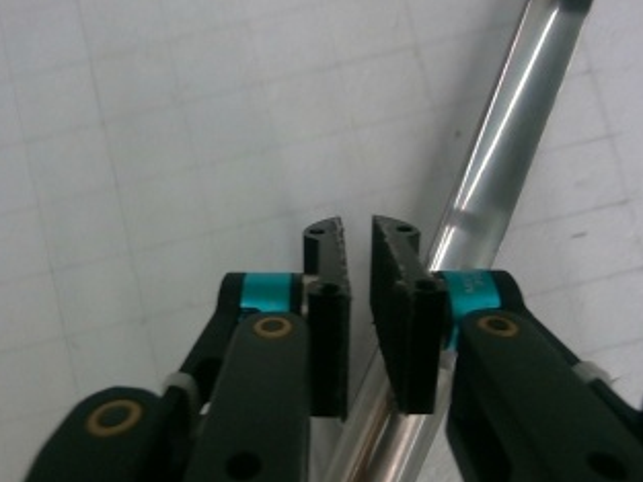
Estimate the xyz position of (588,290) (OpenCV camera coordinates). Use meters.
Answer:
(0.076, 0.014, 0.128)

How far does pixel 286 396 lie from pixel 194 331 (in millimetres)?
81

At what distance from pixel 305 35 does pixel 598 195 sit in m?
0.097

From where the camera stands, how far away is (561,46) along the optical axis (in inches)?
4.97

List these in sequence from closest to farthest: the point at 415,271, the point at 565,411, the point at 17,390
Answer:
1. the point at 565,411
2. the point at 415,271
3. the point at 17,390

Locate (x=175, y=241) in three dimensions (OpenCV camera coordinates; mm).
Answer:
(-42, 0, 128)

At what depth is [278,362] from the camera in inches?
2.33

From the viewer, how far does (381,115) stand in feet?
0.427

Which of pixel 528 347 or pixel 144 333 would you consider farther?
pixel 144 333

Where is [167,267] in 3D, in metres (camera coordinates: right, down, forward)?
(-0.044, 0.008, 0.128)

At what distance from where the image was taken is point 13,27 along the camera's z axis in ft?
0.429

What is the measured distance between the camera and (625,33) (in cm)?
13.2

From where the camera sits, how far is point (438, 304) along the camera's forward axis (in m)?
0.070

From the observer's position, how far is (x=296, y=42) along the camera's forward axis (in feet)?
0.430

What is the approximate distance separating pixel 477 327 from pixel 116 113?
0.381 feet

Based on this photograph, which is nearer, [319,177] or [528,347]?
[528,347]

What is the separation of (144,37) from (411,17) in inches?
3.13

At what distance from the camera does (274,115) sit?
130mm

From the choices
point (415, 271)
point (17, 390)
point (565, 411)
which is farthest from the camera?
point (17, 390)

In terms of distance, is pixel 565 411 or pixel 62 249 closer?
pixel 565 411

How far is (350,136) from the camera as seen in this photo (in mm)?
130

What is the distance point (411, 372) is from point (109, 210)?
0.099 metres

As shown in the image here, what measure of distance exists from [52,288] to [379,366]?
9.6 centimetres
